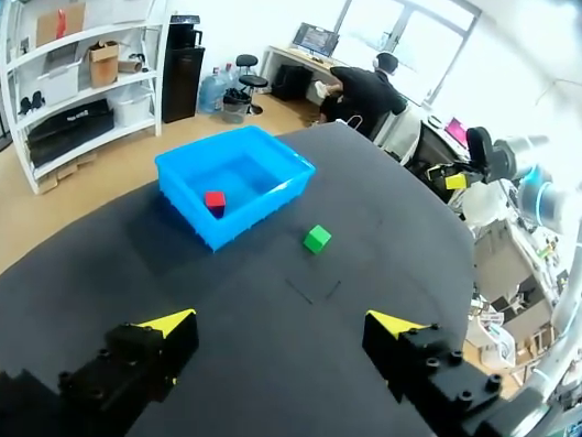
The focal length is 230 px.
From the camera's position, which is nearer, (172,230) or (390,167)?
(172,230)

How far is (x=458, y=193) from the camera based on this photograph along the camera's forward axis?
1.142 metres

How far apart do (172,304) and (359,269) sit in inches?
11.91

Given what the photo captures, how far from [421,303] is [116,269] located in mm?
527

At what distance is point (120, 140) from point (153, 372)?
1.984 metres

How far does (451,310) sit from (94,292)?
65.5cm

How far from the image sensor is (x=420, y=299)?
386mm

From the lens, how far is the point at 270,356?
9.66 inches

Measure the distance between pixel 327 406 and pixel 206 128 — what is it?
2.050m

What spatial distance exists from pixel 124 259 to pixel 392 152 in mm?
3133

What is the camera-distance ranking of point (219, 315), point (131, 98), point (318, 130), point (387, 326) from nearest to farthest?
point (387, 326) → point (219, 315) → point (318, 130) → point (131, 98)

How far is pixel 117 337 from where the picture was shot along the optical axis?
0.059 m

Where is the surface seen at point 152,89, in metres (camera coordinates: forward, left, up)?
(1.336, 1.038, 1.004)

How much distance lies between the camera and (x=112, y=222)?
28.6 centimetres

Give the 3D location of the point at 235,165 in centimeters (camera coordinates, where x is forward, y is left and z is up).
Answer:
(45.2, 11.0, 10.8)

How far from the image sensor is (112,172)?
3.911 ft

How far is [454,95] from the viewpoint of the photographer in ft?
6.759

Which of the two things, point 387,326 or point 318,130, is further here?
point 318,130

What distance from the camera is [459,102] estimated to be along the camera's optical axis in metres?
2.059

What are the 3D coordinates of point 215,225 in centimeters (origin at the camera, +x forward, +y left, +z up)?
(27.0, 9.2, -0.8)

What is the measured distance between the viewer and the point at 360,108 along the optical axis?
1.751 meters

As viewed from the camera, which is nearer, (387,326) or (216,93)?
(387,326)

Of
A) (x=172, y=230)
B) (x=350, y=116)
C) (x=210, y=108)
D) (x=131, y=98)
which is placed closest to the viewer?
(x=172, y=230)
